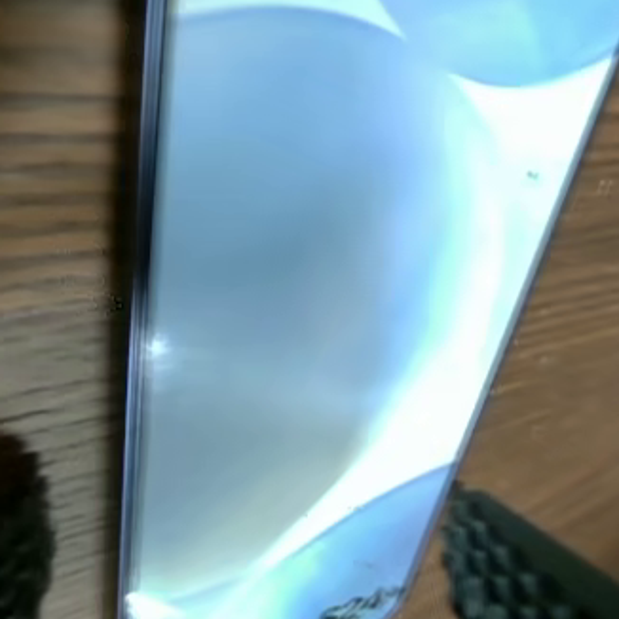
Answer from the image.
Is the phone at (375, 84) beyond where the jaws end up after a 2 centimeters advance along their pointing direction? no
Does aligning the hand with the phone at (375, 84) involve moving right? yes
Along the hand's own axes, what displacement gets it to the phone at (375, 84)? 1.6 centimeters right; 6.2 centimeters up; 0.8 centimeters forward
